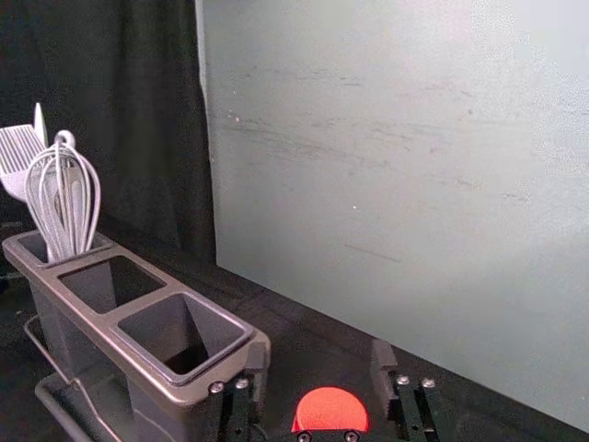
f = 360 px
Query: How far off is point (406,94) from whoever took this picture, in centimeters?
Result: 62.2
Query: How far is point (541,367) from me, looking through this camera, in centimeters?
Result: 62.7
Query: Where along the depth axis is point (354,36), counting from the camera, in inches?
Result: 25.2
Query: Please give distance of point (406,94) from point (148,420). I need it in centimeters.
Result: 60.1
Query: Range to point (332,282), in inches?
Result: 33.1
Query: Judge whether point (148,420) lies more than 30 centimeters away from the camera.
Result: no
